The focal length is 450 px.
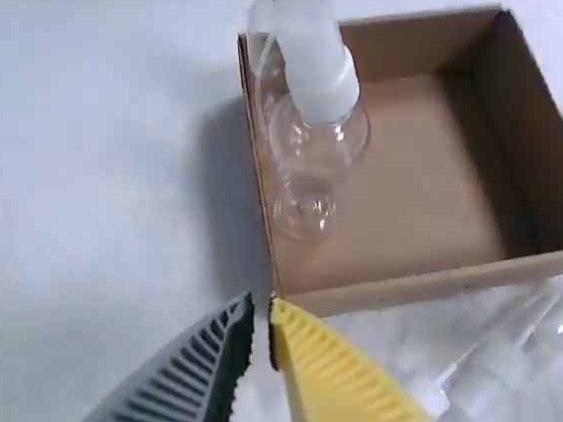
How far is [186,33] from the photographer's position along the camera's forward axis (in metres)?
0.307

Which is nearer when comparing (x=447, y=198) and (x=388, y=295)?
(x=388, y=295)

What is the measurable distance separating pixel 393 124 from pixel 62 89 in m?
0.209

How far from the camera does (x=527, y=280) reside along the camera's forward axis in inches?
9.23

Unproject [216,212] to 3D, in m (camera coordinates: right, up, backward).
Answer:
(-0.037, -0.001, -0.258)

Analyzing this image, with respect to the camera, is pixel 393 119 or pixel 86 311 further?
pixel 393 119

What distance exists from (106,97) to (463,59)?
22.6 centimetres

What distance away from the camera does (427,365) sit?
227 mm

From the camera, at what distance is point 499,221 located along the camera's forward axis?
0.254 meters

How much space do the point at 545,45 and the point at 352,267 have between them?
0.698ft

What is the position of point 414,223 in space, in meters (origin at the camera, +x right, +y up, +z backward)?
(0.076, -0.007, -0.254)

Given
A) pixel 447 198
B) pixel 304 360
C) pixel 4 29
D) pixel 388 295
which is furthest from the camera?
pixel 4 29

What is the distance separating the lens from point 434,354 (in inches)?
9.02

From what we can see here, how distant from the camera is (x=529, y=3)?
0.321 meters

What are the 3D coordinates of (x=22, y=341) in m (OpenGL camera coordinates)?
(-0.132, -0.067, -0.231)

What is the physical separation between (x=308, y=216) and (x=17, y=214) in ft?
0.539

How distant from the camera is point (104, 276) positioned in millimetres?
243

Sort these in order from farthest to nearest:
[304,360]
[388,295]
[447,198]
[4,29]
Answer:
[4,29], [447,198], [388,295], [304,360]

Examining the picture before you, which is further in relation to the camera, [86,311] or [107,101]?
[107,101]

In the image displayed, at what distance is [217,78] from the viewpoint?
11.52 inches

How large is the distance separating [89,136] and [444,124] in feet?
0.715

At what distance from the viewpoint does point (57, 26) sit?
308mm

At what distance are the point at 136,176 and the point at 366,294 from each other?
0.501ft
